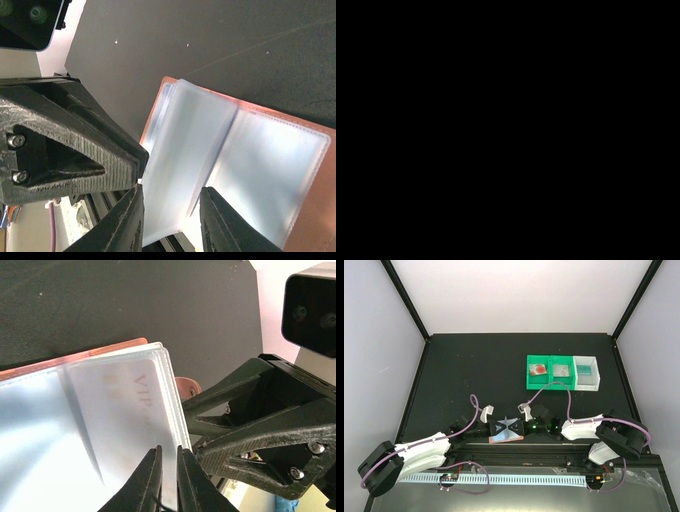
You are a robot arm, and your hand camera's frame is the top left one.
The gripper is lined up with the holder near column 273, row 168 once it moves 6 centimeters to the right and 0 centimeters up.
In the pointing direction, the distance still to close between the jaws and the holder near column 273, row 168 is 2 centimeters.
